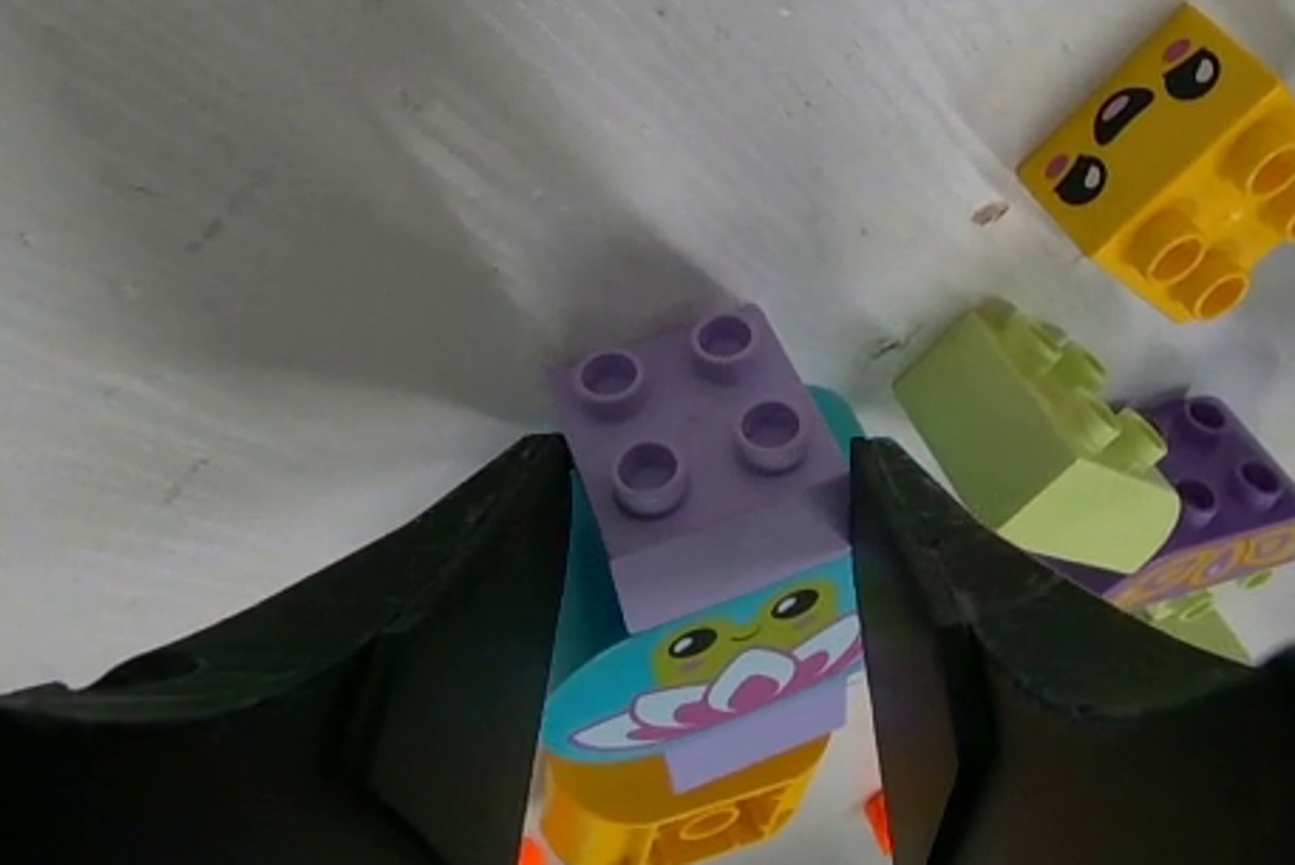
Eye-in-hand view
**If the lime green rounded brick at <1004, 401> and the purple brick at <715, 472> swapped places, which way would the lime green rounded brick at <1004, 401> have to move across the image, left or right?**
left

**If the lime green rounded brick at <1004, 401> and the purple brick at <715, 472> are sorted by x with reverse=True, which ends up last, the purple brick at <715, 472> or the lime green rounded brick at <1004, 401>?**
the purple brick

